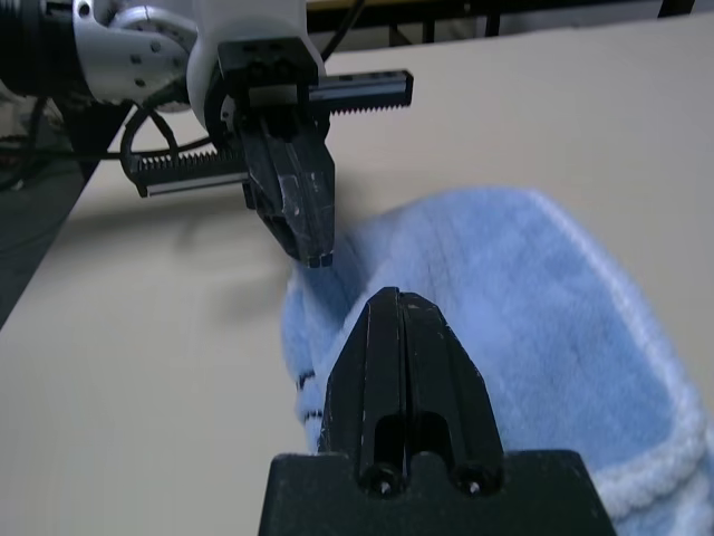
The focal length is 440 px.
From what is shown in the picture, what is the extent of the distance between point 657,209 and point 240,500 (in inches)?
10.88

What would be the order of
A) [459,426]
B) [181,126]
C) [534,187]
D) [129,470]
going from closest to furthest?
[459,426], [129,470], [534,187], [181,126]

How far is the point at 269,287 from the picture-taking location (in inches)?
9.05

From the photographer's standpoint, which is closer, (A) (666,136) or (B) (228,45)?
(B) (228,45)

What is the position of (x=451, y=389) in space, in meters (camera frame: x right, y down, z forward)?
(0.019, 0.023, 0.084)

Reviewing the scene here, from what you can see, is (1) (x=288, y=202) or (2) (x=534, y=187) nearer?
(1) (x=288, y=202)

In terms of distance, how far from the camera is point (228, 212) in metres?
0.29

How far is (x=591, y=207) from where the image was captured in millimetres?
270

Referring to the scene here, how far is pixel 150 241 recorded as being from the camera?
0.27m

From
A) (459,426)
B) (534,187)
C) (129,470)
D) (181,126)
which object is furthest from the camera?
(181,126)

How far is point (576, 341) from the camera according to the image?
0.17 meters

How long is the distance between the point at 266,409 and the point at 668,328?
17.6 cm

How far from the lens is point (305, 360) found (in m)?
0.17

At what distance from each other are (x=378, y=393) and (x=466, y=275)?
123mm

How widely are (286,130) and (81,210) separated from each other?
19.6cm

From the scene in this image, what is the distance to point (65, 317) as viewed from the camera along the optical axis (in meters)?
0.22

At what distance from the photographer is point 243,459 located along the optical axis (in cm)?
15.8

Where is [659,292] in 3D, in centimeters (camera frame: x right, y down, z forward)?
(14.8, 1.1, 21.0)

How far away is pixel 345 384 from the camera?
8.9cm

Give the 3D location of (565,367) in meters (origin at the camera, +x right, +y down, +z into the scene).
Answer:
(0.077, 0.036, 0.159)

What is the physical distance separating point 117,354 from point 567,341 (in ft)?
0.64

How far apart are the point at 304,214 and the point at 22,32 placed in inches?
7.82

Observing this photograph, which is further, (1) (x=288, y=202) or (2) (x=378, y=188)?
(2) (x=378, y=188)
